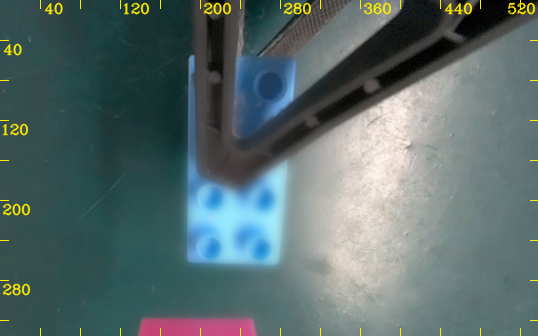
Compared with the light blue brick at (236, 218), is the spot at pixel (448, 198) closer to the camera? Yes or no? no
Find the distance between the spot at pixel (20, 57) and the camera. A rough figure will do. Close to 15 cm.
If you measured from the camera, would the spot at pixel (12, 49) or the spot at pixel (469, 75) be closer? The closer one is the spot at pixel (12, 49).
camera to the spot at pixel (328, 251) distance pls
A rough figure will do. Somewhere near 21 cm.
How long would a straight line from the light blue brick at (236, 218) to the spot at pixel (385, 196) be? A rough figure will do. 11 cm
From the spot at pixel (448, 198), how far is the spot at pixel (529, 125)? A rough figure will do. Around 5 cm.
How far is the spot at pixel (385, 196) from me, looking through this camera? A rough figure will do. Somewhere near 20 cm.
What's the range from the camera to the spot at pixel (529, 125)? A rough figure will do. I'd estimate 21 cm.
